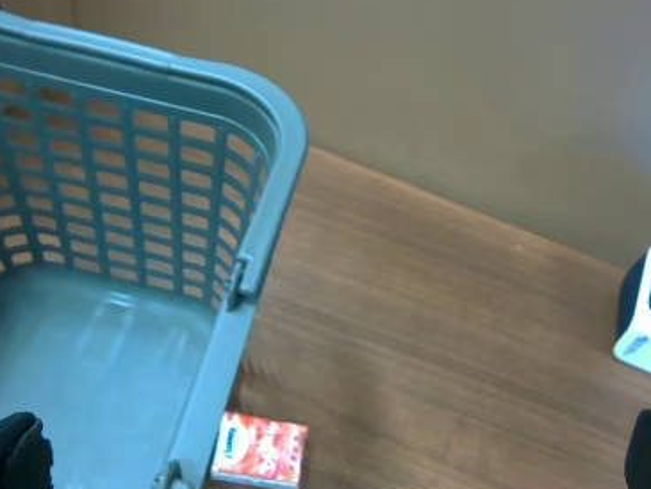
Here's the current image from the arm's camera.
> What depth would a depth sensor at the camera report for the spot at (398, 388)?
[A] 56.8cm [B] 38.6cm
[A]
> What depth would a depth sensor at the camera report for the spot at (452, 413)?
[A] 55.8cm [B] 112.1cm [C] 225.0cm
[A]
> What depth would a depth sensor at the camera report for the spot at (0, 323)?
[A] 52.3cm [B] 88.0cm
[A]
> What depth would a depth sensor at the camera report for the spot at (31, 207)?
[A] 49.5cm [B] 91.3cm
[A]
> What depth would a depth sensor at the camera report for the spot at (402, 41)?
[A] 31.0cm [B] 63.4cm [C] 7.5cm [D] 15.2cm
[B]
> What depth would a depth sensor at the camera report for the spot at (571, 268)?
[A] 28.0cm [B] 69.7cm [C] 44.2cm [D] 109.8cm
[B]
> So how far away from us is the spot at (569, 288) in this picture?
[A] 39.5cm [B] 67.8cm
[B]
